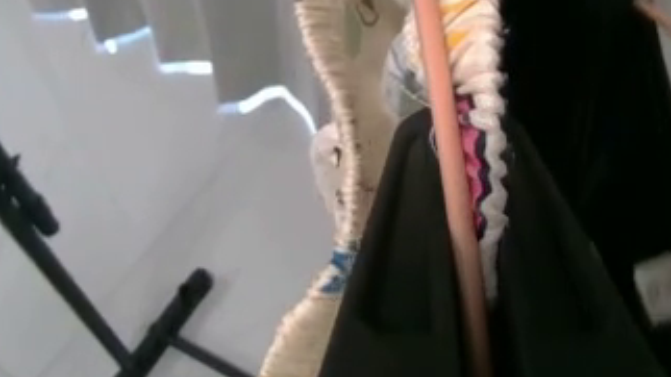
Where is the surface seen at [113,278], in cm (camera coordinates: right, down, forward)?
(-40.2, 16.2, 130.4)

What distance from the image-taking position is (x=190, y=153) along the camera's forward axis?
4.740 ft

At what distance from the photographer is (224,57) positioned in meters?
1.412

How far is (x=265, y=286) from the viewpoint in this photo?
128.2 centimetres

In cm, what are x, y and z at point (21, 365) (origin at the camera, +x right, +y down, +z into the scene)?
(-52.6, 29.8, 122.2)

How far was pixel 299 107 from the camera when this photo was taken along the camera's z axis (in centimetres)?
149.6

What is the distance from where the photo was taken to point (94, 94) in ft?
5.035

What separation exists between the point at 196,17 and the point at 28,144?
0.440m

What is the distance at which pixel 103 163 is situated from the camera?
1.440 m

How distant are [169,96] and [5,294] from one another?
1.683ft

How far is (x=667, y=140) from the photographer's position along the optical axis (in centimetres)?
22.7

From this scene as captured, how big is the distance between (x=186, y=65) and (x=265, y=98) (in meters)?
0.208

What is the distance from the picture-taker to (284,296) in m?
1.266

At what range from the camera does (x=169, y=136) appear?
1.469 metres

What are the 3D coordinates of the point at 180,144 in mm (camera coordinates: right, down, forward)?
(-320, -95, 1459)
